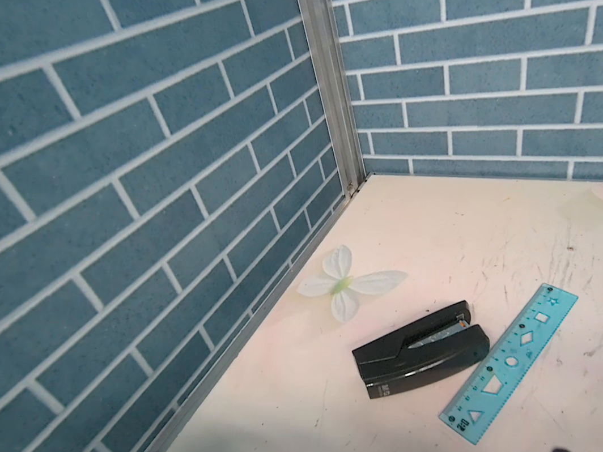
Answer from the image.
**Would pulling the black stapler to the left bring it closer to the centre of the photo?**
Yes

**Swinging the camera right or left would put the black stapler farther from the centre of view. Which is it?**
Left

